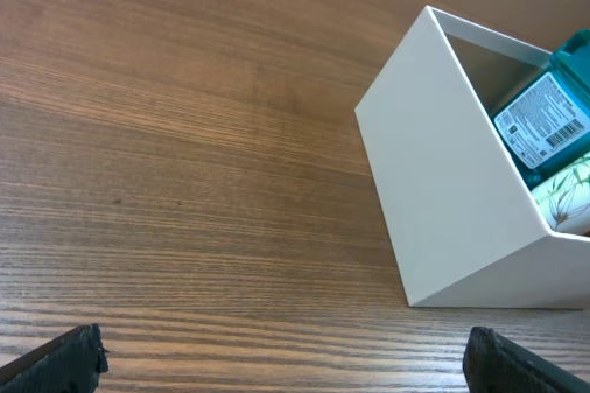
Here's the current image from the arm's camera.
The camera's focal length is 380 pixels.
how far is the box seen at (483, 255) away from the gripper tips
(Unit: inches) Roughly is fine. 6 in
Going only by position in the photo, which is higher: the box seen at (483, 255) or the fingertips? the box seen at (483, 255)
